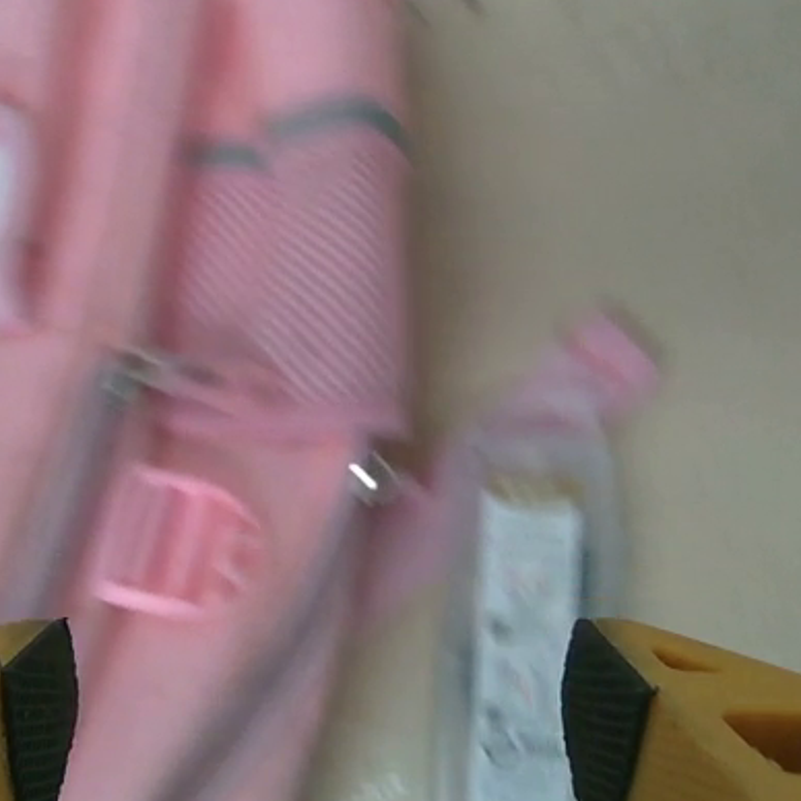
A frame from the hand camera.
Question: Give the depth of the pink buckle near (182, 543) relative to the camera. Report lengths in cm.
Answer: Around 19.5cm.

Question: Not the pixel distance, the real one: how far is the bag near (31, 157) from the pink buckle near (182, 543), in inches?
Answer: Looks like 4.5in.

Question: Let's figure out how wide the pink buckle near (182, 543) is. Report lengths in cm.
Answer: About 3.9cm, judging by the image.

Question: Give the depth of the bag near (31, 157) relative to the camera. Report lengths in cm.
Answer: I'd say 22.6cm.

